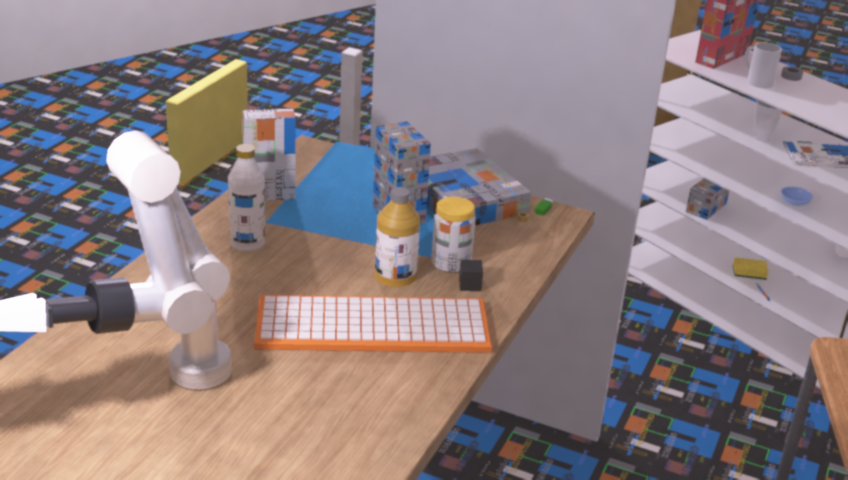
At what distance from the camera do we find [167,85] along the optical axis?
4.544 meters

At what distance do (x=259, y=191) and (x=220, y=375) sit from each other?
39.3 centimetres

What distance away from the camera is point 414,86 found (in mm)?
2627

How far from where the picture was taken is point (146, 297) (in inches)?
59.87

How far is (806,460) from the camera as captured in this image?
9.352 ft

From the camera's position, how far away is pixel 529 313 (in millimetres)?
1908

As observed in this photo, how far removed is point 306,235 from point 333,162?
11.20 inches

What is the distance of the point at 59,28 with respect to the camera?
14.840ft

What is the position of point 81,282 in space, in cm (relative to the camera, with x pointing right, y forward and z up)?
(-98.0, 333.3, -12.2)

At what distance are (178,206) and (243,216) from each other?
44.1 cm

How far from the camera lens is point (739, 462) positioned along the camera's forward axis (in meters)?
2.830

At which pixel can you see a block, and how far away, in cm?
(471, 275), 190.2 cm

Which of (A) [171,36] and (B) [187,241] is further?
(A) [171,36]

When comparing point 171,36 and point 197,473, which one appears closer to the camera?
point 197,473

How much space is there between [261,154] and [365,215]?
0.709 ft

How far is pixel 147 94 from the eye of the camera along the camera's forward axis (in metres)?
4.461

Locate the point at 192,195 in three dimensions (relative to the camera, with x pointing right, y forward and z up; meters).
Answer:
(-0.756, 3.806, 0.145)

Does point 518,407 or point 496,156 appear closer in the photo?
point 496,156
